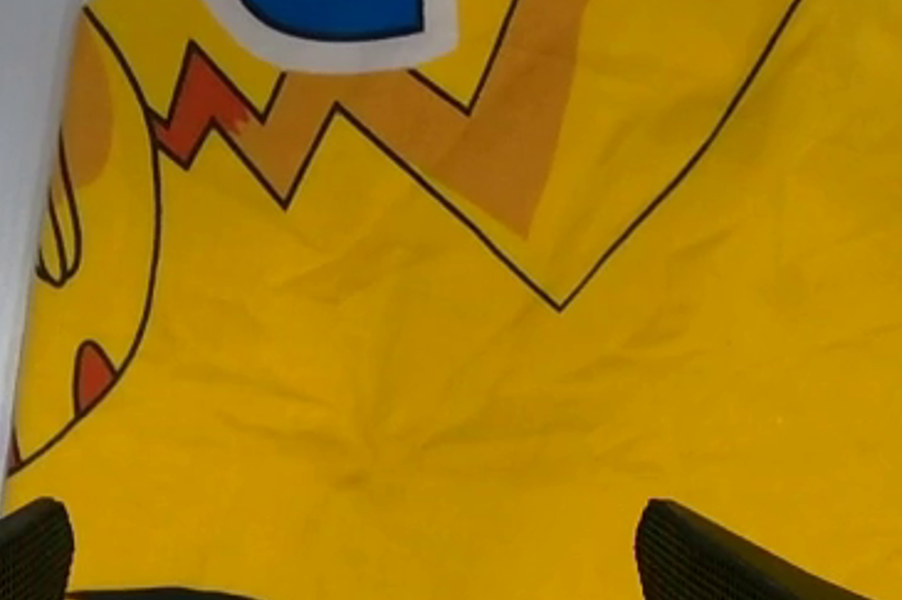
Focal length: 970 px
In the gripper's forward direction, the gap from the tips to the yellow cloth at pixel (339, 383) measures 9.9cm.
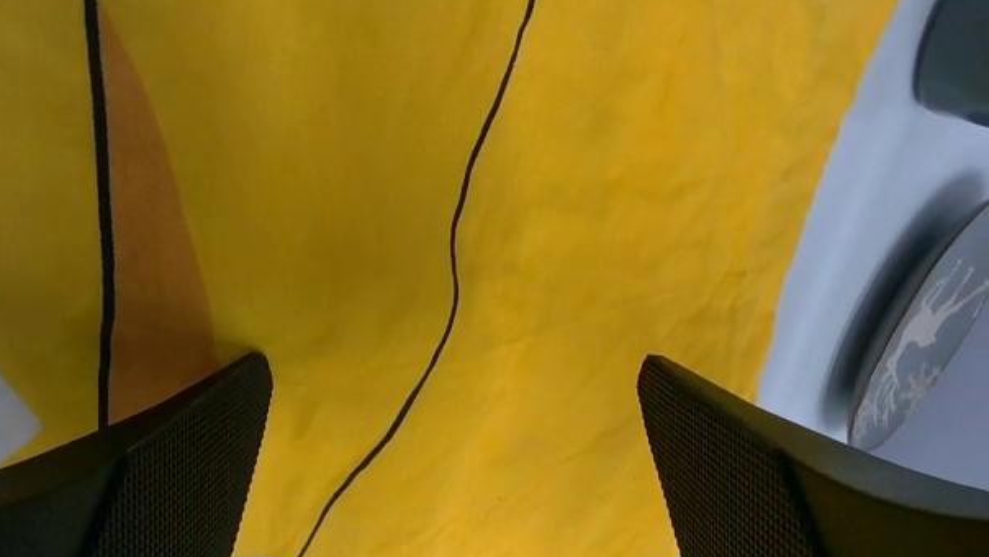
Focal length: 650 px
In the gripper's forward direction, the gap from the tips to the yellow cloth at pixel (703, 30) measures 9.2cm.
